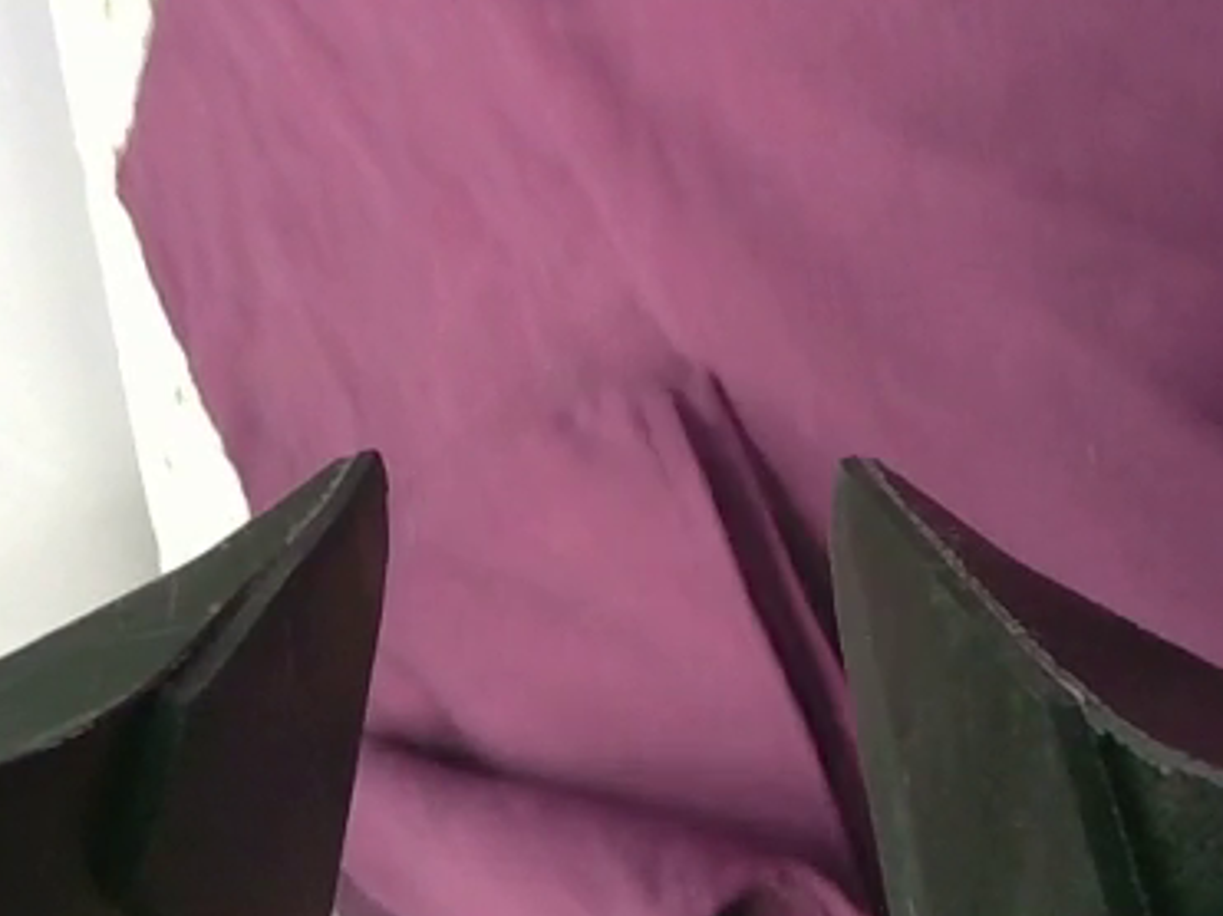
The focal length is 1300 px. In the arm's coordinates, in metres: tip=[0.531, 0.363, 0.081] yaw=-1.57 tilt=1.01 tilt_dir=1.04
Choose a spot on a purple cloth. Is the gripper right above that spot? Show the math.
Purple cloth: pixel (993, 1)
Spot straight below the gripper: (952, 343)
Offset right in the image: about 0.001 m
Offset up in the image: about 0.047 m
Image right, in the arm's axes = (cos(yaw), sin(yaw)) = (cos(-1.57), sin(-1.57)) = (0.001, -1.000)
Image up, in the arm's axes = (-sin(yaw), cos(yaw)) = (1.000, 0.001)
Move = offset right * image right + offset up * image up = 0.001 * (0.001, -1.000) + 0.047 * (1.000, 0.001) = (0.047, -0.001) m
New position = tip + move = (0.531, 0.363) + (0.047, -0.001) = (0.578, 0.362) m
Distance to move = sqrt(0.047^2 + (-0.001)^2) = 0.047 m
Lined up (within 0.02 m)? 0.047 >= 0.02, so no
